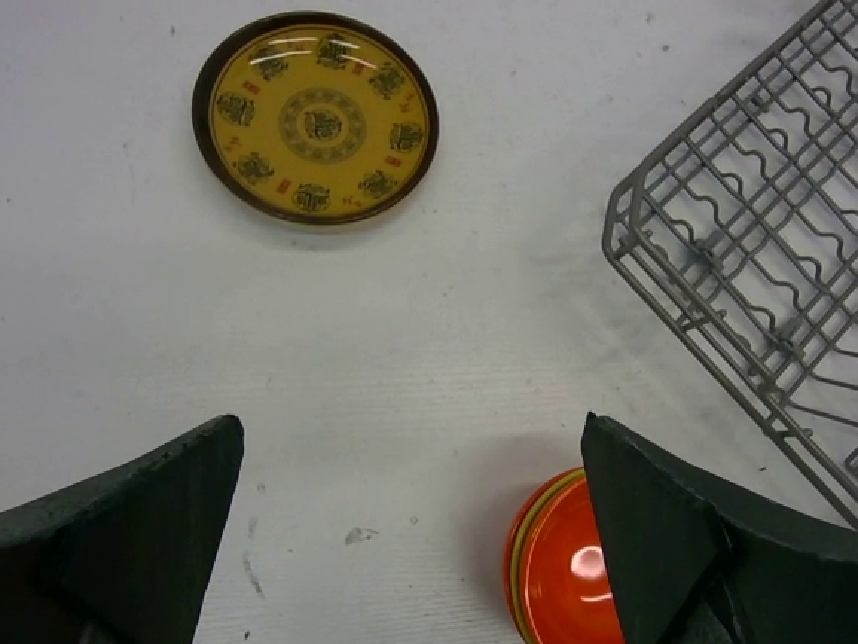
Does dragging the orange bowl at [570, 613] leftward take it away from the middle of the image? Answer: no
Which half of the picture would contain the part of the orange bowl at [570, 613], right or left, after a flip that keeps the left and right edges where they are? Answer: right
